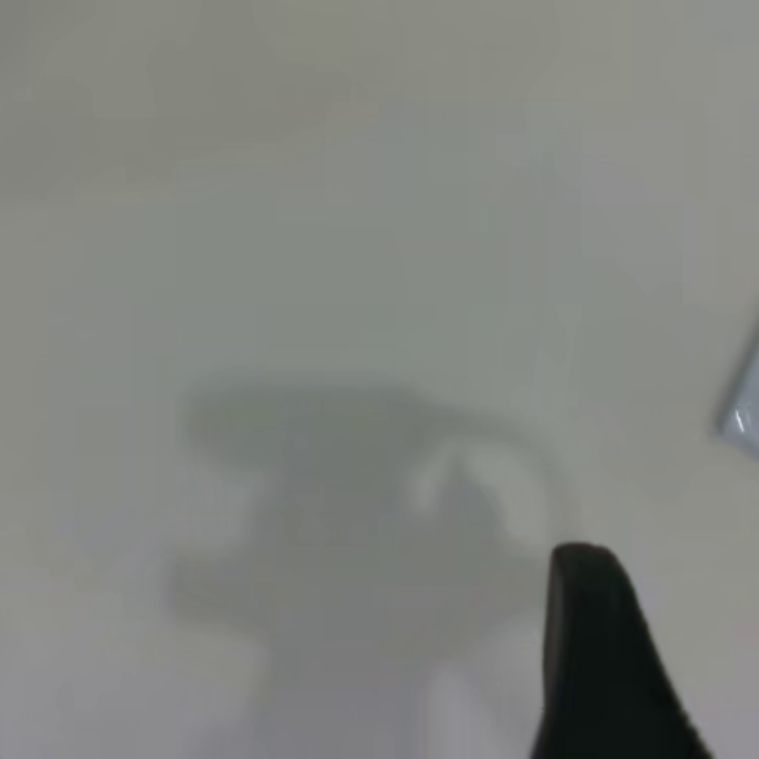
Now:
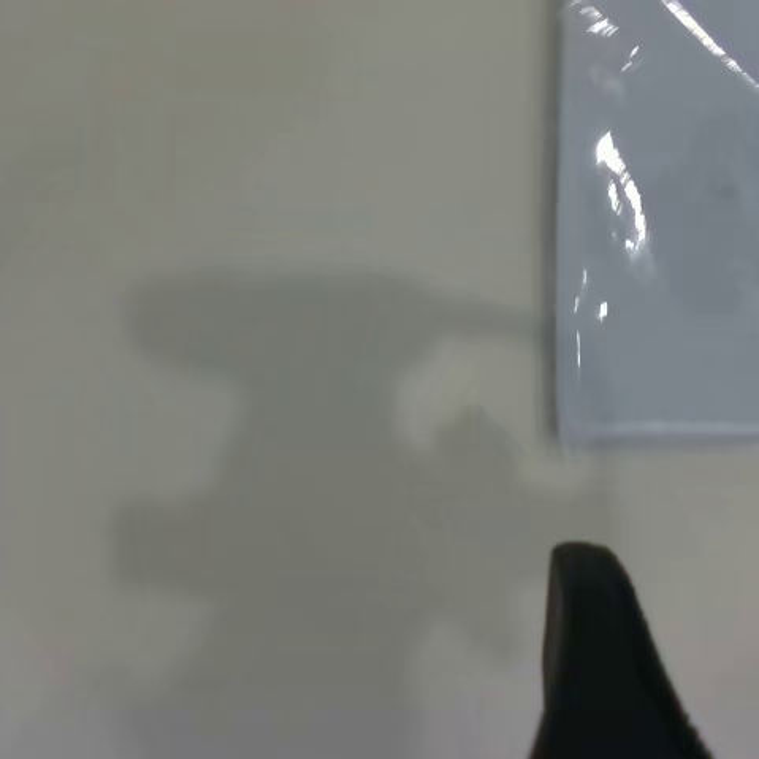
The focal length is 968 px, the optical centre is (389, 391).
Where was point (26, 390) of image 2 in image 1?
[300, 347]
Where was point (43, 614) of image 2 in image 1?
[259, 524]
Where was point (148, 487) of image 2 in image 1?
[367, 449]
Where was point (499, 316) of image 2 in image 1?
[683, 396]
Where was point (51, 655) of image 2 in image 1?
[254, 558]
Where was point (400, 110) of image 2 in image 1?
[645, 216]
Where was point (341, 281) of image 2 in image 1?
[563, 333]
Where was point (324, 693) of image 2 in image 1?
[457, 660]
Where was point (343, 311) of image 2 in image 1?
[558, 356]
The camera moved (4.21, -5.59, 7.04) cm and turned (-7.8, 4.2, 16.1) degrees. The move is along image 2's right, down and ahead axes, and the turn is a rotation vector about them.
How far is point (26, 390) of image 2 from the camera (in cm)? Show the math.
Same point in image 1: (300, 347)
Lens distortion: small
Corrected for the turn = (300, 347) rotated by (7.8, -4.2, -16.1) degrees = (199, 251)
Parallax in x = 199 - 26 = 173 px
Pixels from centre = 199 - 389 = -190 px
Depth = (focal length · move right - pixels from centre · move ahead) / parallax = (968 · 4.21 - (-190) · 7.04) / 173 = (4075.28 - (-1337.6)) / 173 = 5412.88 / 173 = 31.3 cm
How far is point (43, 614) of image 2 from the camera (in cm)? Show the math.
Same point in image 1: (259, 524)
Lens distortion: small
Corrected for the turn = (259, 524) rotated by (7.8, -4.2, -16.1) degrees = (213, 434)
Parallax in y = 434 - 614 = -180 px
Pixels from centre = 434 - 391 = 43 px
Depth = (focal length · move down - pixels from centre · move ahead) / parallax = (968 · (-5.59) - 43 · 7.04) / (-180) = (-5411.12 - 302.72) / (-180) = -5713.84 / (-180) = 31.7 cm
